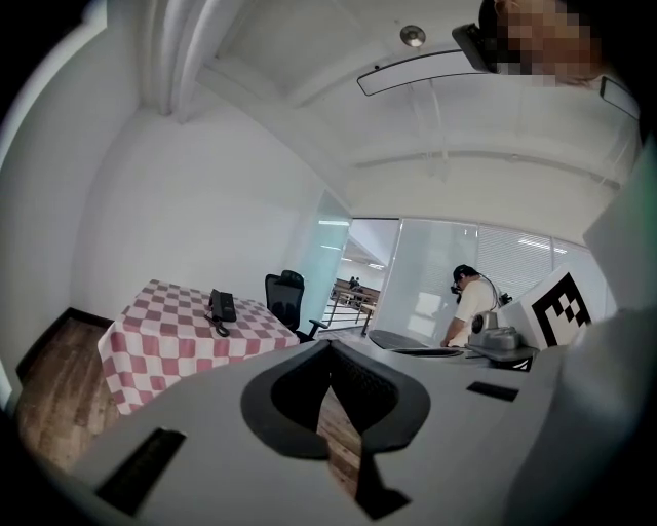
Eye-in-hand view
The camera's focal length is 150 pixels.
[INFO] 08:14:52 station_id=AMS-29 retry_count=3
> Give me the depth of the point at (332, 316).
3.34 m
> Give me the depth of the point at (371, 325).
2.11 m
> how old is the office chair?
Can't tell the chair's age from a photo.
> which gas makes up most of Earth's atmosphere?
nitrogen
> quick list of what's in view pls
phone, checkered cloth, office chair, person in cap, glass panels, ceiling lights
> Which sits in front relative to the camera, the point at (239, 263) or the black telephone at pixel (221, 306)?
the black telephone at pixel (221, 306)
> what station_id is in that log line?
AMS-29
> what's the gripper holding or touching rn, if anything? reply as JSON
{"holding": null, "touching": null}
